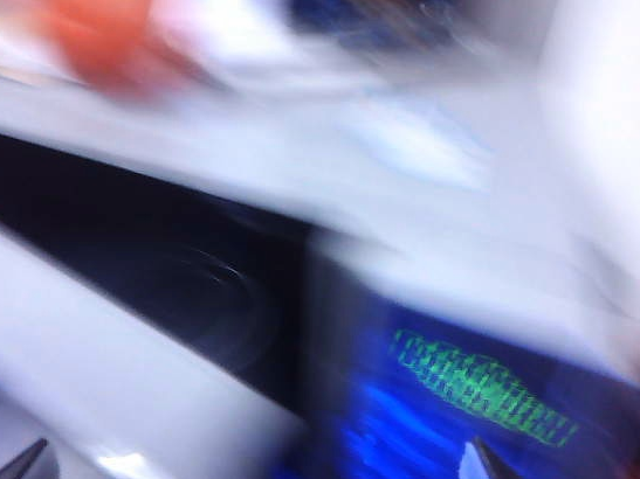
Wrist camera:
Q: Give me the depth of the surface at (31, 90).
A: 271 mm.
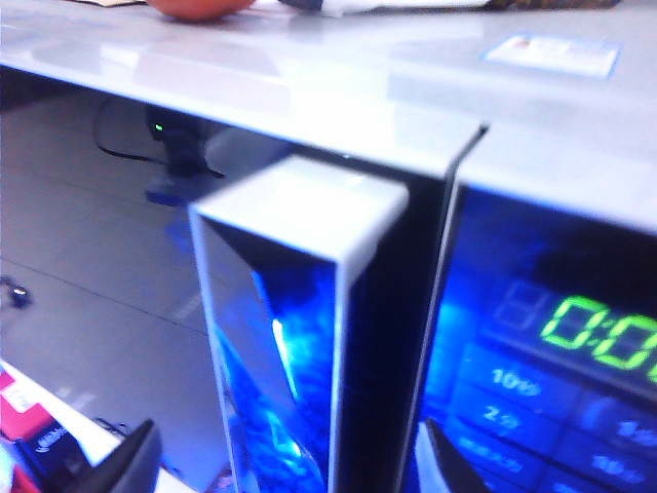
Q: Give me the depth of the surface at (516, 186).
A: 101 mm.
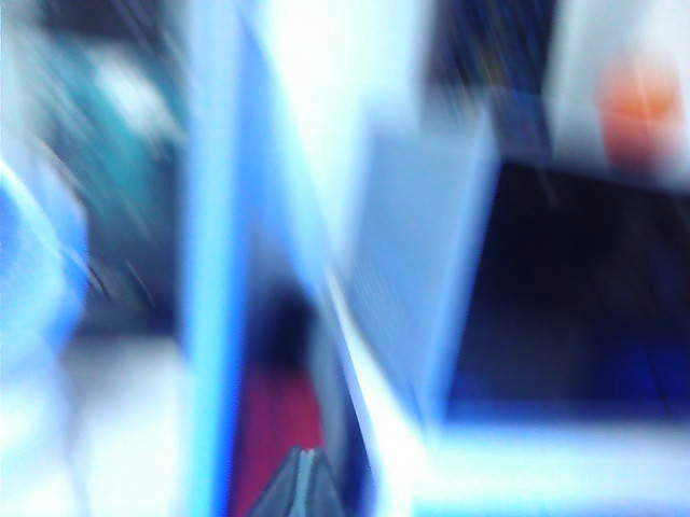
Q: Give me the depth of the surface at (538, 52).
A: 843 mm.
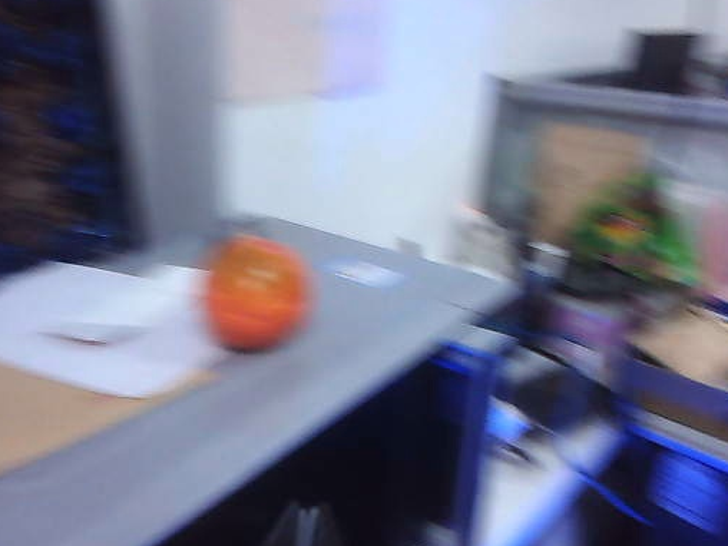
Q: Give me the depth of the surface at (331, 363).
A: 440 mm.
